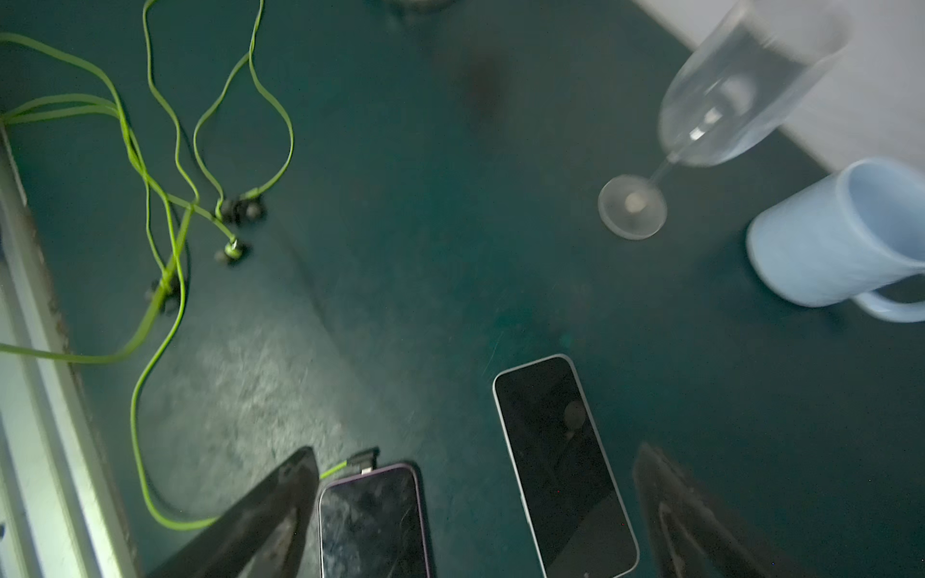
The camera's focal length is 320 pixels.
To center on the plugged earphones at (364,458), the arm must translate left.
